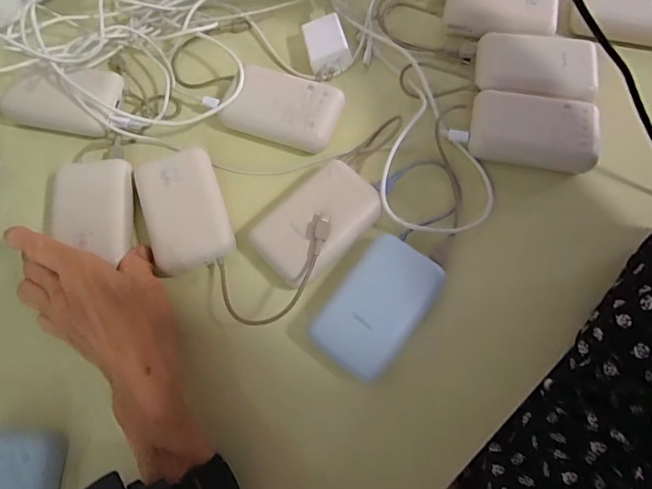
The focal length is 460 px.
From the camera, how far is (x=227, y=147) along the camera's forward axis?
0.415m

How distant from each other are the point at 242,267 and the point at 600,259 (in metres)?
0.288

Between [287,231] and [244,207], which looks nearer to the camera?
[287,231]

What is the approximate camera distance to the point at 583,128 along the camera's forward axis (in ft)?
1.237

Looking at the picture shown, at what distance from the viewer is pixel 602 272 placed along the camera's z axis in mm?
363

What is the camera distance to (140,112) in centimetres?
43.3

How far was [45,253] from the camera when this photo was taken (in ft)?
1.034

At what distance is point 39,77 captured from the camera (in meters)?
0.417

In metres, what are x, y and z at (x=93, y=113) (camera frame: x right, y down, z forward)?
(-0.207, -0.117, 0.408)

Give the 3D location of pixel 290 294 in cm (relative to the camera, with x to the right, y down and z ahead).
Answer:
(-2.8, 4.0, 36.2)

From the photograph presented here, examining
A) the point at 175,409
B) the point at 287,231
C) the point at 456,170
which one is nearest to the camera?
the point at 175,409

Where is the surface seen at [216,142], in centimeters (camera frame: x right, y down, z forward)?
(-9.9, -9.3, 41.6)

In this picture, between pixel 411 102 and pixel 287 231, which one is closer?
pixel 287 231

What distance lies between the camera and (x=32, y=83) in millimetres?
418

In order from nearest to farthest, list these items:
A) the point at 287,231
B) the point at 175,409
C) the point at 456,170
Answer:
the point at 175,409
the point at 287,231
the point at 456,170

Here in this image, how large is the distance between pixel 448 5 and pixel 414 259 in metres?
0.271

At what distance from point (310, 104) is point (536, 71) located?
19.9cm

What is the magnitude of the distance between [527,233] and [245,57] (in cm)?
31.7

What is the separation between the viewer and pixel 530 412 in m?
0.330

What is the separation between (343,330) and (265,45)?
0.296 metres

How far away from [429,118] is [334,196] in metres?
0.123

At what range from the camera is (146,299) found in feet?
1.039

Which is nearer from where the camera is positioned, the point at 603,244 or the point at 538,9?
the point at 603,244
